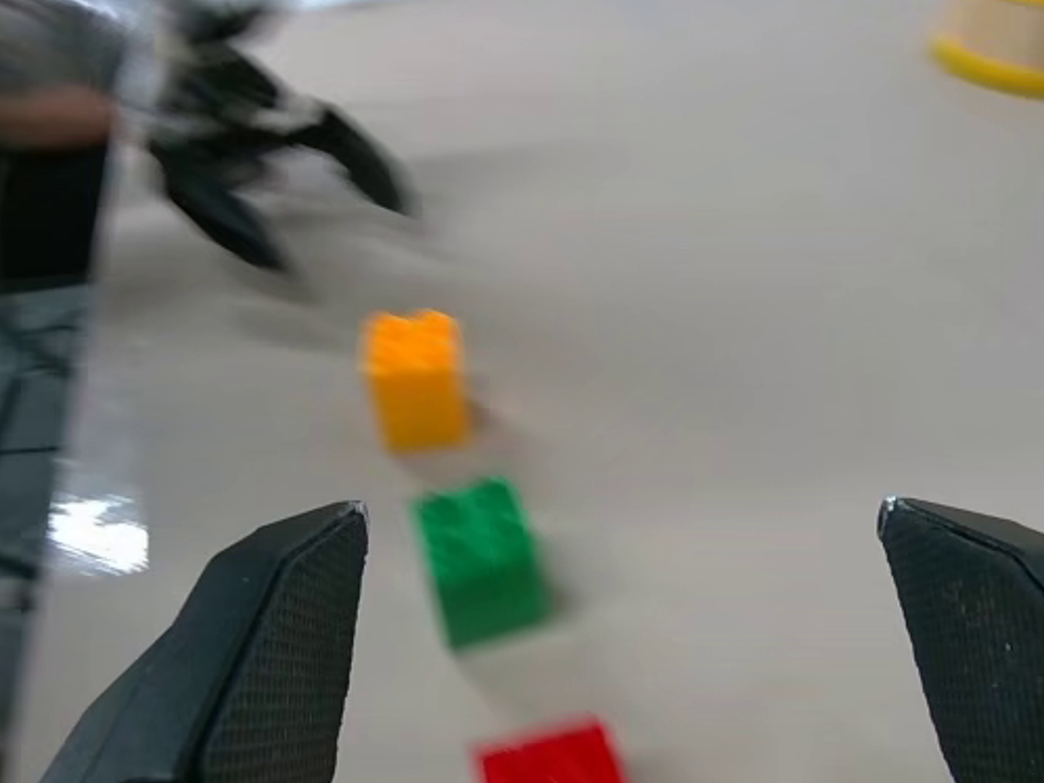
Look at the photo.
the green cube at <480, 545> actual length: 44 mm
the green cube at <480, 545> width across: 29 mm
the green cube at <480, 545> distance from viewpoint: 234 mm
